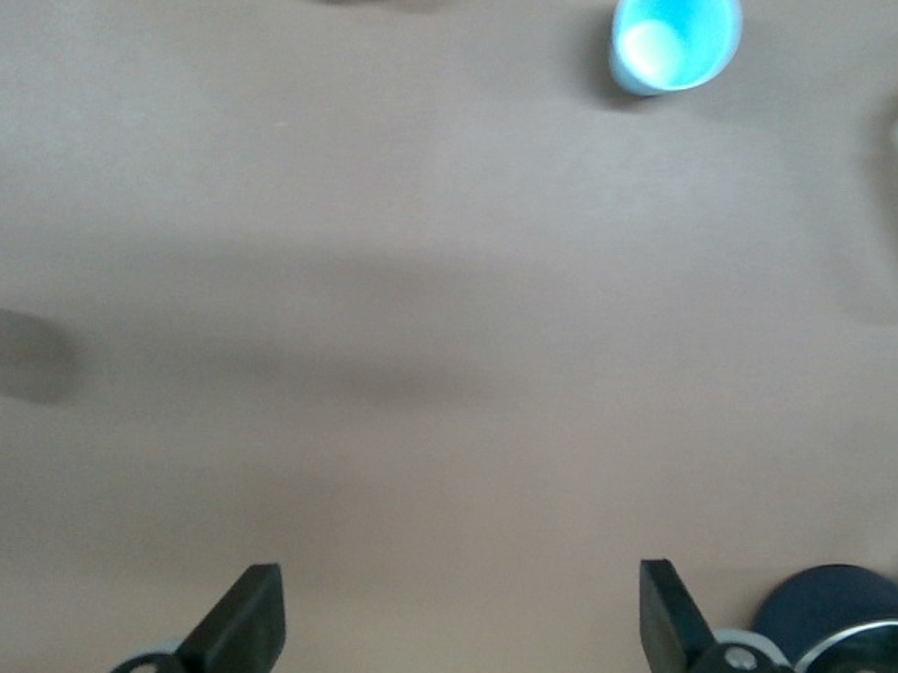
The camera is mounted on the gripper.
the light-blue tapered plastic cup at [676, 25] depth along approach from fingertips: 32.4 centimetres
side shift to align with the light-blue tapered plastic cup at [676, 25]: right: 14.4 centimetres
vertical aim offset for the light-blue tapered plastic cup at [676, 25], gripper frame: up: 26.9 centimetres
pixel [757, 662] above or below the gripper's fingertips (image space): below
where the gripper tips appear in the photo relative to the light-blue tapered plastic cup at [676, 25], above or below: below
